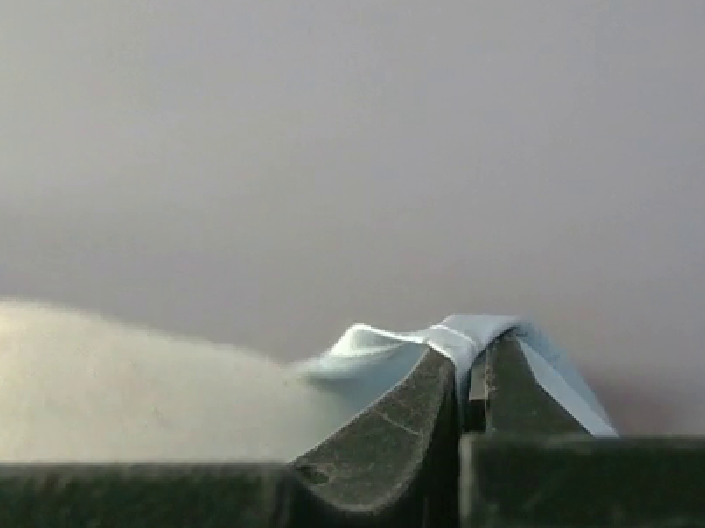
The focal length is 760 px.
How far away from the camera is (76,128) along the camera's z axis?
68.1cm

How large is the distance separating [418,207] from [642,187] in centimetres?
18.8

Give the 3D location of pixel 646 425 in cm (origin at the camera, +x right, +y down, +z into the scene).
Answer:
(31.3, 17.5, 77.3)

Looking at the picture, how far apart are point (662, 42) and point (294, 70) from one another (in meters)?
0.267

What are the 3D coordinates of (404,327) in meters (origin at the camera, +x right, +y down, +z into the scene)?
(0.055, 0.063, 0.763)

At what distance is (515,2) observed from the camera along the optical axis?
0.492 meters

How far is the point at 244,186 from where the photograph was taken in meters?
0.680

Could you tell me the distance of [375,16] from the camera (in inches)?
20.84

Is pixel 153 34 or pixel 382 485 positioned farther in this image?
pixel 153 34

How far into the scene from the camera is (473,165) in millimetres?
599

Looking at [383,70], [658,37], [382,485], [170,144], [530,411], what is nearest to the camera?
[382,485]

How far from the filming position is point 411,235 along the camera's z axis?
2.199ft

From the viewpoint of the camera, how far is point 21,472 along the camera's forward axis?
0.037 meters

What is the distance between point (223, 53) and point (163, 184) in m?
0.162

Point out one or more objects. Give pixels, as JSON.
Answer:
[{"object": "pillow", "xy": [20, 375]}, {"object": "pillowcase", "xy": [455, 338]}]

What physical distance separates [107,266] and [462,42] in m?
0.451

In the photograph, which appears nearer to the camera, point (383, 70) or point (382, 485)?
point (382, 485)

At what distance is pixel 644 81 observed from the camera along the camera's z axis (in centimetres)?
50.4
